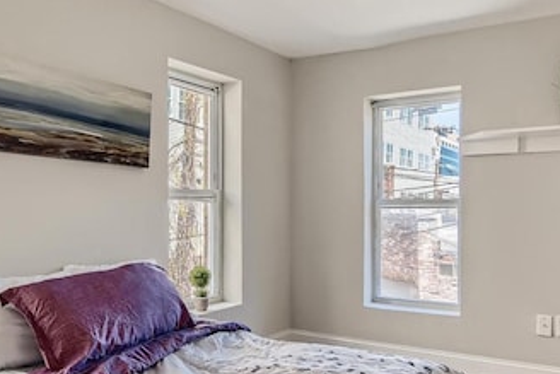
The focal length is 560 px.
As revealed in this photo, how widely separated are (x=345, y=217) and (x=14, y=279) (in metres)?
2.70

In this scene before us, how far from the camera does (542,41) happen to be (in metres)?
3.74

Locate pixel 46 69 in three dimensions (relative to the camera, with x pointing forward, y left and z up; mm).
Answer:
(2557, 1090, 549)

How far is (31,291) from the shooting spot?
208cm

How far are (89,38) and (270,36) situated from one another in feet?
5.14

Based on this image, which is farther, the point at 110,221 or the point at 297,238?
the point at 297,238

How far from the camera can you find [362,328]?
14.2 ft

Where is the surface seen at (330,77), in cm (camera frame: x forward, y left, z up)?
(451, -39, 86)

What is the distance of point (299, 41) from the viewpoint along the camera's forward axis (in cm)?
420

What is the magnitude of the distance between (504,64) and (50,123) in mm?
2898

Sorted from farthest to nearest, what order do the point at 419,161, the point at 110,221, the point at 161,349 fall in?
the point at 419,161 → the point at 110,221 → the point at 161,349

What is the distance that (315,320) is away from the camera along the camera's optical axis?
4516 mm

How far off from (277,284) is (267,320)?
0.99 ft

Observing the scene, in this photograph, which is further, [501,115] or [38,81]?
[501,115]

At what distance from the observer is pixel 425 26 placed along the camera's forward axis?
12.8 feet

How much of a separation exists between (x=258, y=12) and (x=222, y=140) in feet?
3.20

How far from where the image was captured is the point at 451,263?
4.13 meters

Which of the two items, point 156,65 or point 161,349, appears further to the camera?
point 156,65

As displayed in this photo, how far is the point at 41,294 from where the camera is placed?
2.08m

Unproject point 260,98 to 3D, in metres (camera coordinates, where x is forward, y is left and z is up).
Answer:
(4.29, 0.16, 0.67)

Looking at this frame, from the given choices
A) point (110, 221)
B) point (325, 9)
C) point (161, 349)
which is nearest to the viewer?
point (161, 349)

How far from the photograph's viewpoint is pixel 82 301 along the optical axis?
2.13m

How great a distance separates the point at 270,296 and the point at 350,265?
67cm
